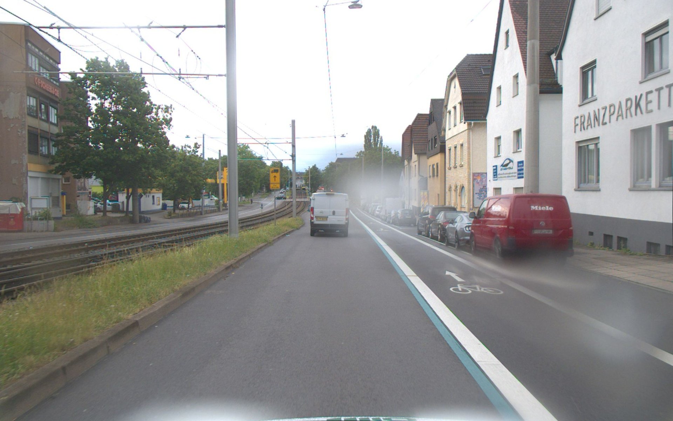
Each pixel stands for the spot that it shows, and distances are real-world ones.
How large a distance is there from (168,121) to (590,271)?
52470 millimetres

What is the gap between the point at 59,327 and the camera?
5741 mm

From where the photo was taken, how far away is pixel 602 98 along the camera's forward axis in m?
20.5

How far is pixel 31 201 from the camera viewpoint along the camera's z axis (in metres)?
40.7

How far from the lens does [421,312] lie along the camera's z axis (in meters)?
8.43

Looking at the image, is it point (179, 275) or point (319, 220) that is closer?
point (179, 275)

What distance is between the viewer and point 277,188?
113 feet

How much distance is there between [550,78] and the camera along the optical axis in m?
28.1

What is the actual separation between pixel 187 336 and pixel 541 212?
11.2 m

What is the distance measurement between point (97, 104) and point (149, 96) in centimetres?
570

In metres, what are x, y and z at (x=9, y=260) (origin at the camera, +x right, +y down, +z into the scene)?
(-10.03, 1.53, 17.07)

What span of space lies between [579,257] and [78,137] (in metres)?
49.9

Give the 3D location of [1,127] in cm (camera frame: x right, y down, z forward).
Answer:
(-2841, -632, 4716)

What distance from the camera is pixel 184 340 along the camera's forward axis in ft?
21.7

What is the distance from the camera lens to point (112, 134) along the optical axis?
5420cm

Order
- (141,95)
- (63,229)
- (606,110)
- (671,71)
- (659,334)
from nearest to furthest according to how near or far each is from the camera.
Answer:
1. (659,334)
2. (671,71)
3. (606,110)
4. (63,229)
5. (141,95)

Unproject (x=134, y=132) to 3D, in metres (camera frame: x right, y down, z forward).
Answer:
(-19.41, -6.66, 52.91)

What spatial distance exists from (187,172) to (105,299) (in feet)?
227

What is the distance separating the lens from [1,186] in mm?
47274

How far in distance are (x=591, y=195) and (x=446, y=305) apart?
14.9m

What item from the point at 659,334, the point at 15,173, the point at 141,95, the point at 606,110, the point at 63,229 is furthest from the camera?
the point at 141,95

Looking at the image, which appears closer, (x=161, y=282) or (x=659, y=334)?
(x=659, y=334)

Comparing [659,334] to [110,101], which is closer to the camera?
[659,334]
